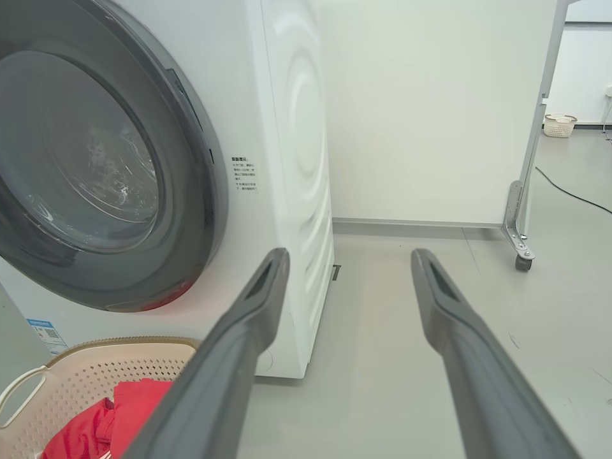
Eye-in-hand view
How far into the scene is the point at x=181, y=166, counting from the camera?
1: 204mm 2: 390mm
2
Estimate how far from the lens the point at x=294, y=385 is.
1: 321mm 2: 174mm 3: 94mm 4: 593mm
4
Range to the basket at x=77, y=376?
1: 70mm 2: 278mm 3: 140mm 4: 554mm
4
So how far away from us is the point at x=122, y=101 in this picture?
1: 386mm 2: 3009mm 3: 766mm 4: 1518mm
1
